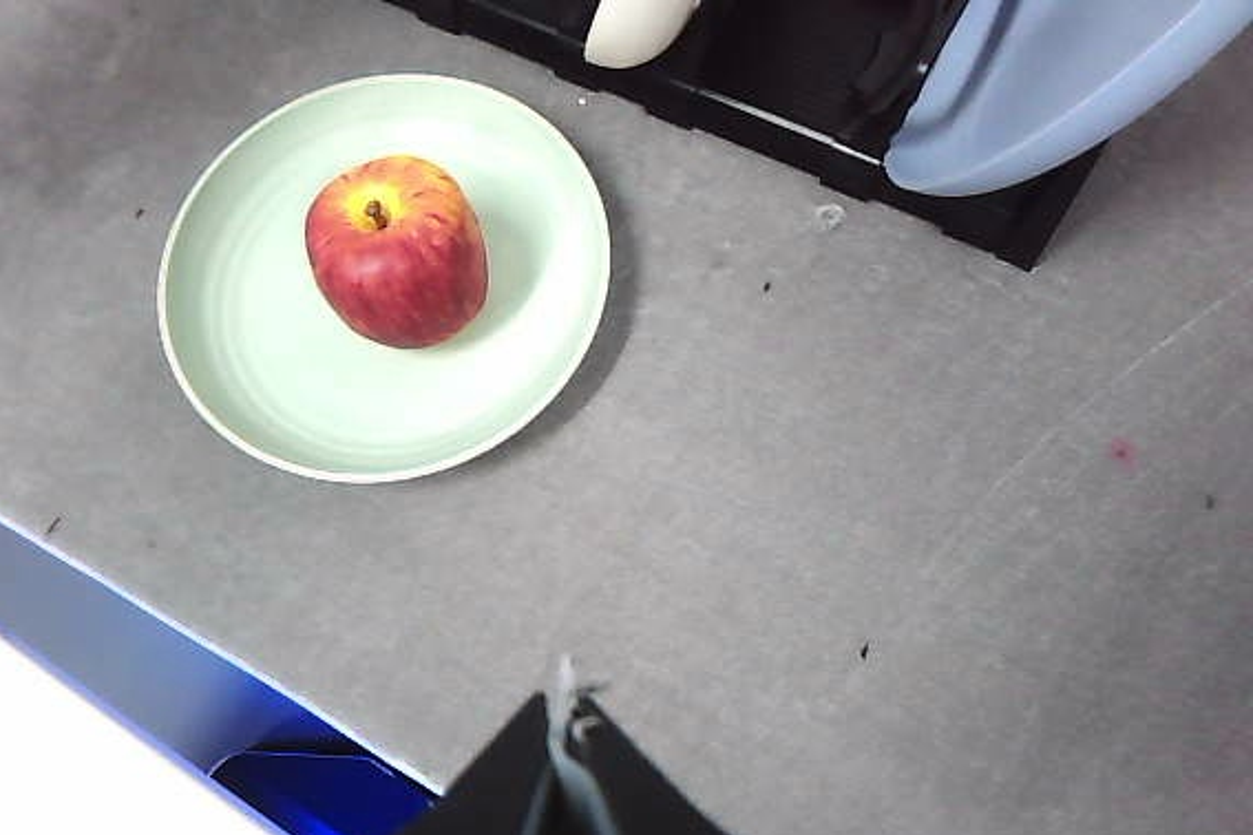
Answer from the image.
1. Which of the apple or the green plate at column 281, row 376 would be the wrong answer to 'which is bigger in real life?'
the apple
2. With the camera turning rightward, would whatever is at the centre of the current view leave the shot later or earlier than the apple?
later
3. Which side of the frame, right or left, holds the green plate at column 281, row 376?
left
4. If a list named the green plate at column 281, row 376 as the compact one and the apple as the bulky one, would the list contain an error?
yes
